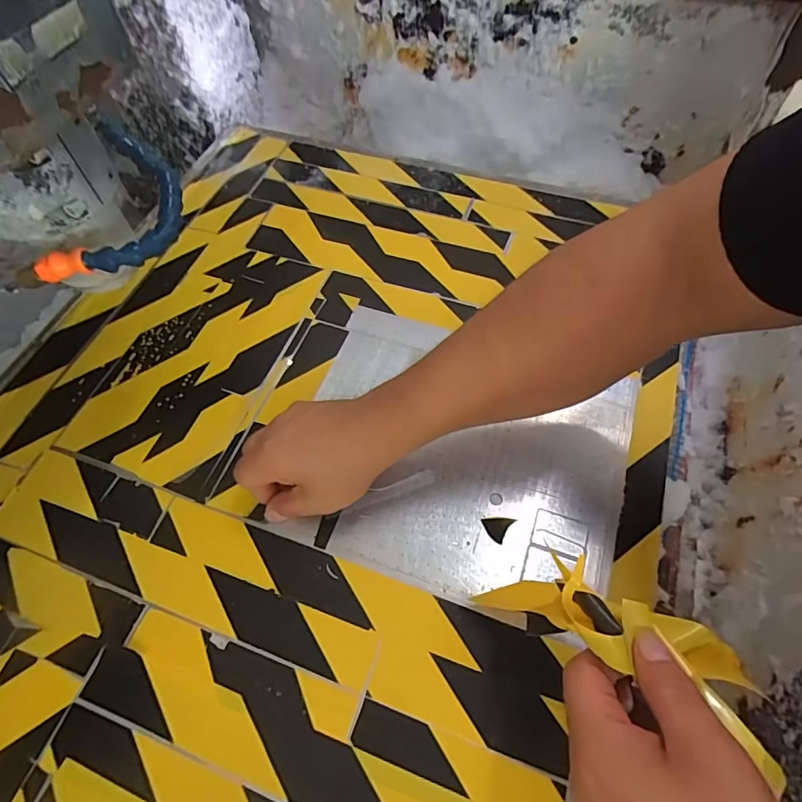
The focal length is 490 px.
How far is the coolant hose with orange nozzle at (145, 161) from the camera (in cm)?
33.9
